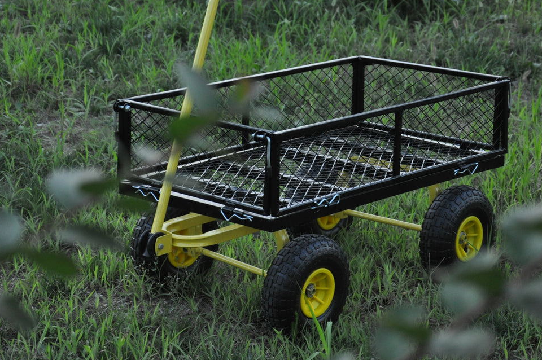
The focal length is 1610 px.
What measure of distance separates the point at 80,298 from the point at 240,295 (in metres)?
0.62

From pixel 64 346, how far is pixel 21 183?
8.12 ft

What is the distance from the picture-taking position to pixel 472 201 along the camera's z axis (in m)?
6.60

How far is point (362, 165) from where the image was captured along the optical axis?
257 inches

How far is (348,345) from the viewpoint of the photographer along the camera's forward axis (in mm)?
5629

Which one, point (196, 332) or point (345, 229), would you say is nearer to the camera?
point (196, 332)

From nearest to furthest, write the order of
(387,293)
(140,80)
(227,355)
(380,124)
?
1. (227,355)
2. (387,293)
3. (380,124)
4. (140,80)

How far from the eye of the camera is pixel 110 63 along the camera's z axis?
32.7 feet

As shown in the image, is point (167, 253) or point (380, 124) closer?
point (167, 253)

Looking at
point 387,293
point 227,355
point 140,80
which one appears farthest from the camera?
point 140,80

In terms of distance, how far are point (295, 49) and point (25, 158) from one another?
3.03m

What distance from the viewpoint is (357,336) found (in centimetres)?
562

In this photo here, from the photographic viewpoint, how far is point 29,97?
9307mm

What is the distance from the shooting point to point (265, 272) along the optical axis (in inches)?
225

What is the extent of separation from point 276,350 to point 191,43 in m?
5.26

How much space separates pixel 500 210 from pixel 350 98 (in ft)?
6.87

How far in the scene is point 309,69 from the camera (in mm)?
7014

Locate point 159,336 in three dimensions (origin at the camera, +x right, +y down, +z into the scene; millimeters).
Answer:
(-390, 546, 5661)

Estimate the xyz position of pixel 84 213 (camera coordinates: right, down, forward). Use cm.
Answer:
(-82, 14, 709)

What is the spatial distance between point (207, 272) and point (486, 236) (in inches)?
49.7

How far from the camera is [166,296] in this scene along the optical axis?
20.6 feet

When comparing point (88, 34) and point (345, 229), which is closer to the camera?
point (345, 229)

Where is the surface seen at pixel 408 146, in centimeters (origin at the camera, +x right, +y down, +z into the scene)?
(60, -15, 703)
